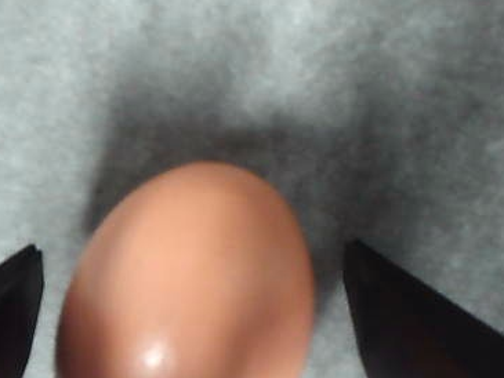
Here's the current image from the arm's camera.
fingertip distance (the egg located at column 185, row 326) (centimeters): 3
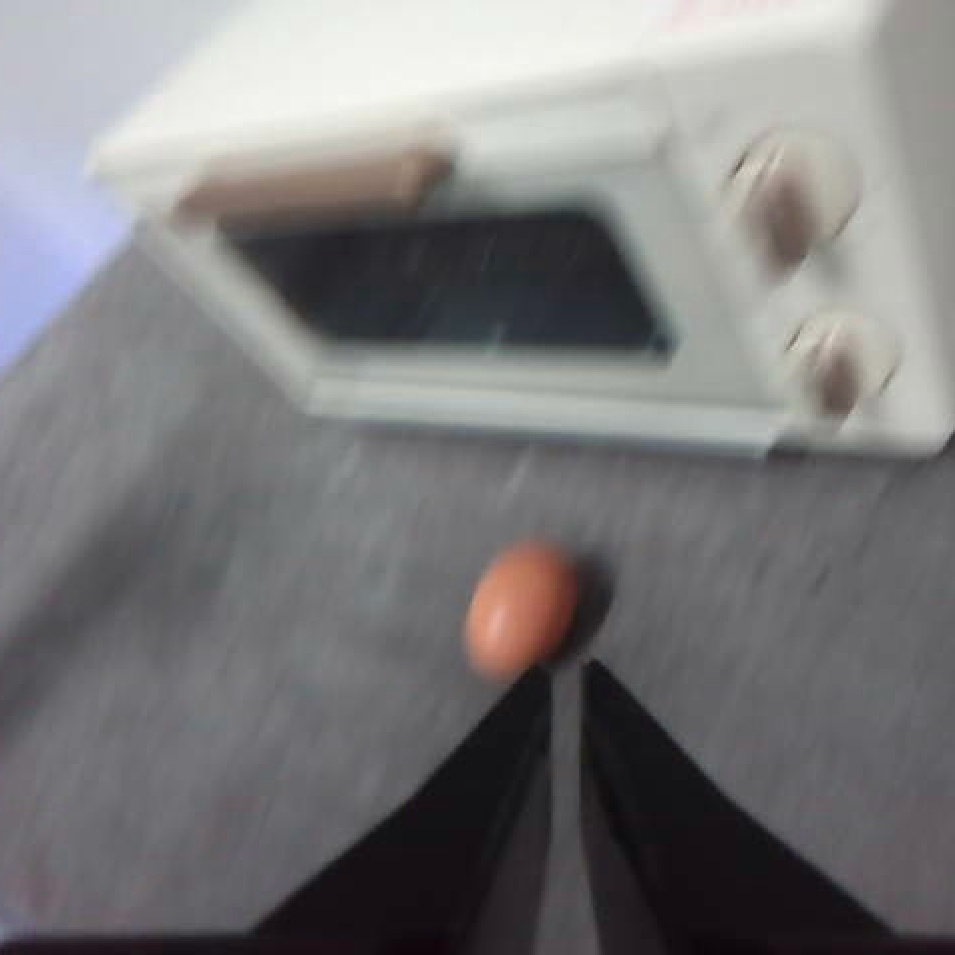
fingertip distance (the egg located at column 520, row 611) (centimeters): 24
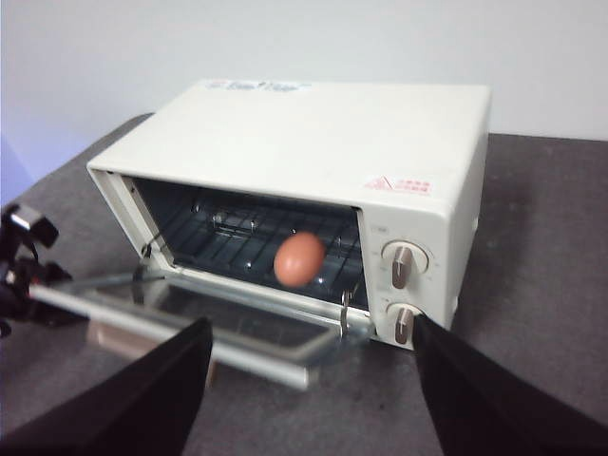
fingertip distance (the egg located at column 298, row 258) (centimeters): 29
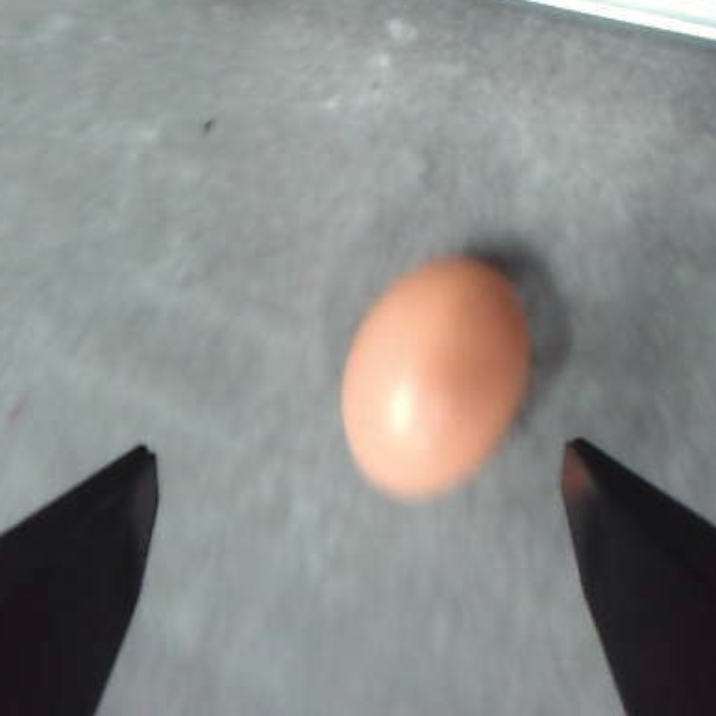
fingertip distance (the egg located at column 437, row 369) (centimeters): 7
